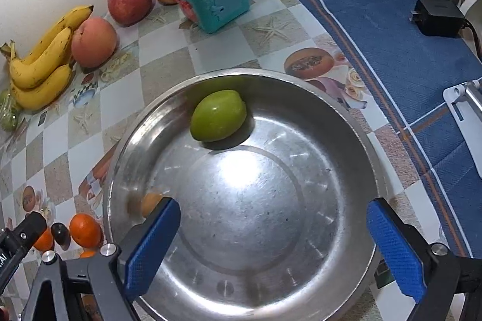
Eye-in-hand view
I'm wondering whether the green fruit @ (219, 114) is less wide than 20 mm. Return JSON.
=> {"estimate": false}
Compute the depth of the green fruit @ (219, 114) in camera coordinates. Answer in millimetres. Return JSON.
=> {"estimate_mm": 188}
